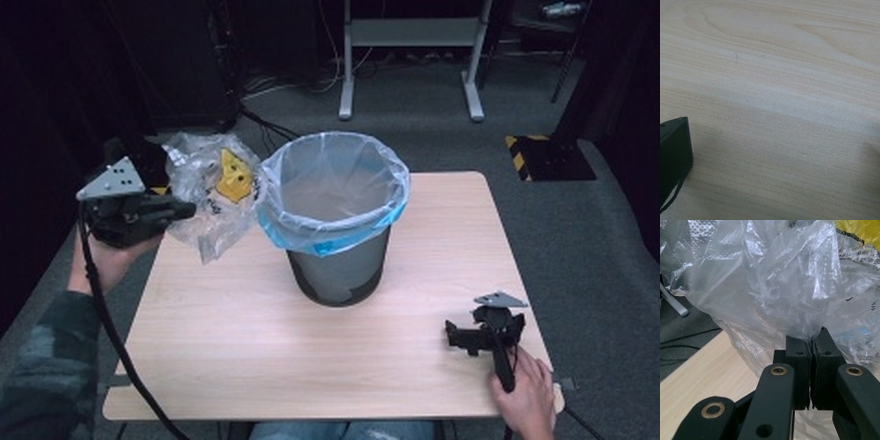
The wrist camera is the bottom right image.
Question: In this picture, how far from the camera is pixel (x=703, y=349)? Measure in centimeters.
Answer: Roughly 54.0 cm

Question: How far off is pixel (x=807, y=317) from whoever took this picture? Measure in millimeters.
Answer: Roughly 99 mm

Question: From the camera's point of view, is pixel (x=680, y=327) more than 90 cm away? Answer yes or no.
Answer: Yes

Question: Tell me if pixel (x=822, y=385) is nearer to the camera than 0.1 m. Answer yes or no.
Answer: Yes

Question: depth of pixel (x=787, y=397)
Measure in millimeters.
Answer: Roughly 60 mm

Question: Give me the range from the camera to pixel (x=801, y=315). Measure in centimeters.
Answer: Roughly 10.0 cm

